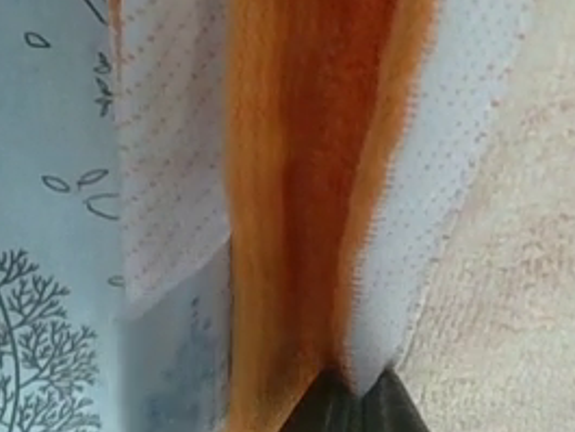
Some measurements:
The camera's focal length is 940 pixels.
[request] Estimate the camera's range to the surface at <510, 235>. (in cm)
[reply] 13.9 centimetres
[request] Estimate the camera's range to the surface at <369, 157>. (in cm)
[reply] 12.5 centimetres
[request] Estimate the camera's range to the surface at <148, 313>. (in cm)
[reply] 15.2 centimetres
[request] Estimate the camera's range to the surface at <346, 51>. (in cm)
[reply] 12.1 centimetres
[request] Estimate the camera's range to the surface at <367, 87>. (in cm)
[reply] 12.3 centimetres
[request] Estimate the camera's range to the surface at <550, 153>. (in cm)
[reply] 13.2 centimetres
